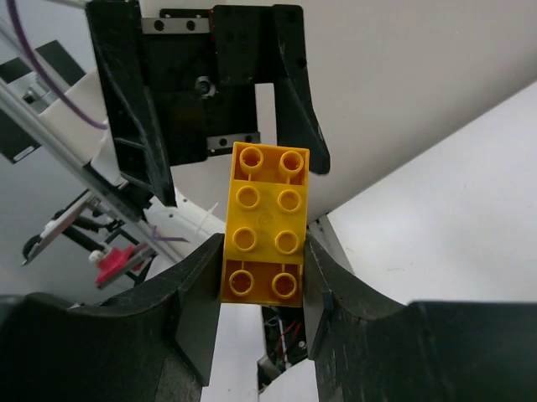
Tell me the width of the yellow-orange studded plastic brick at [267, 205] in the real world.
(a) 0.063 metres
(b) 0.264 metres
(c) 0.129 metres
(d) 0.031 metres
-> (d) 0.031 metres
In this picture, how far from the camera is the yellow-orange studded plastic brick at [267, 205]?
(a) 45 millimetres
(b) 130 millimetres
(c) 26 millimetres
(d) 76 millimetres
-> (b) 130 millimetres
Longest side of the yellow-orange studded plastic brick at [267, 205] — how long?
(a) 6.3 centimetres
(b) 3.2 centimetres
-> (a) 6.3 centimetres
